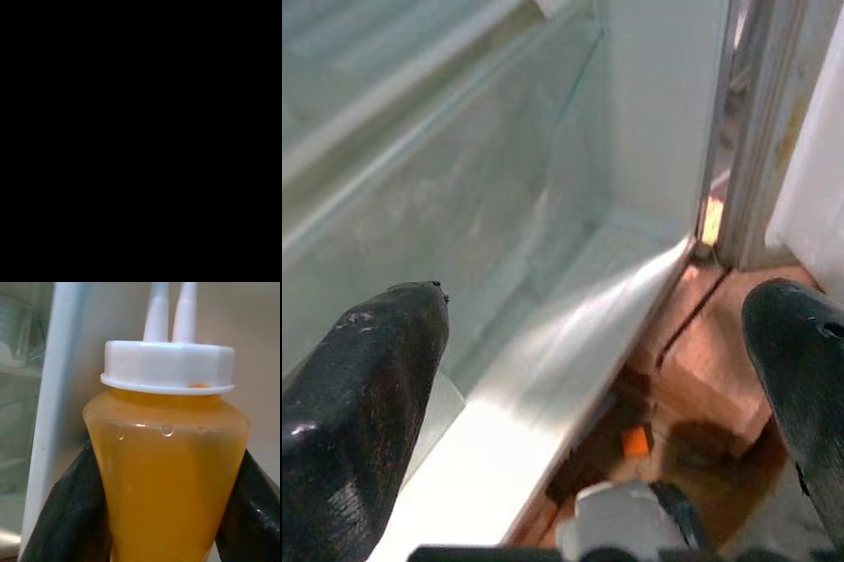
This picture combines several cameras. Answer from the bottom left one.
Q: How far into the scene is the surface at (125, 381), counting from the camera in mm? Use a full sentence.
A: From where the picture was taken, the surface at (125, 381) is about 61 mm away.
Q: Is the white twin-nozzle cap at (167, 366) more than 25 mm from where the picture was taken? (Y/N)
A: Y
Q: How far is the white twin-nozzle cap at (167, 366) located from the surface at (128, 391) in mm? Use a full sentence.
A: The surface at (128, 391) lies at a distance from the white twin-nozzle cap at (167, 366) of about 12 mm.
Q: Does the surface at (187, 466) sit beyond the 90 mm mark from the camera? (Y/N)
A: N
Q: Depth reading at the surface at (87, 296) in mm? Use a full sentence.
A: Looking through the camera, the surface at (87, 296) is about 64 mm away.
